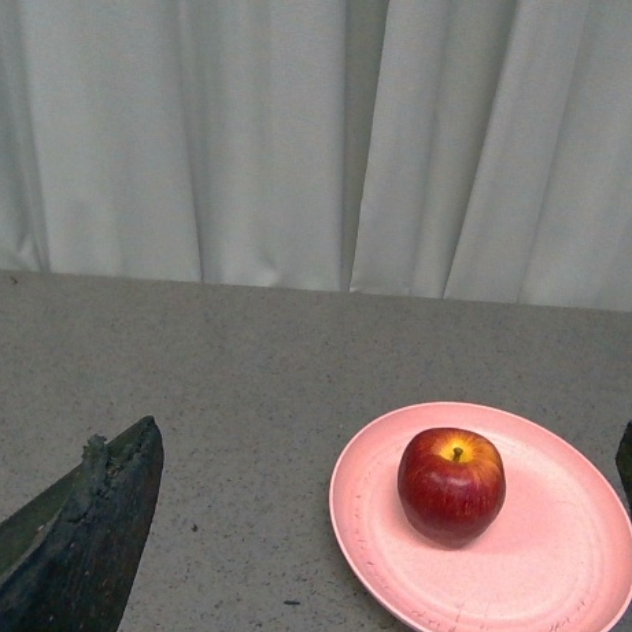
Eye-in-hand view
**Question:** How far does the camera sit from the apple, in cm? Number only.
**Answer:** 37.4

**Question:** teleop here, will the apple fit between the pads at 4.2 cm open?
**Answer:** nope

